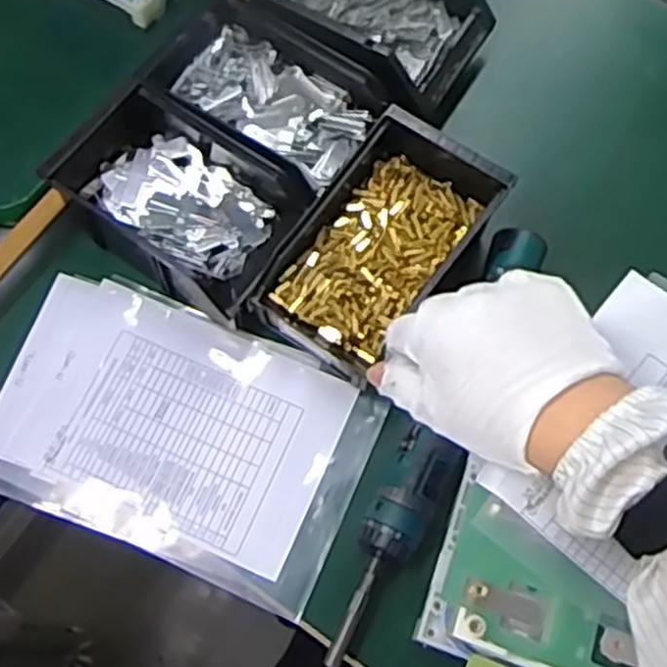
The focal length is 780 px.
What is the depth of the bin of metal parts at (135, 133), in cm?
58.3
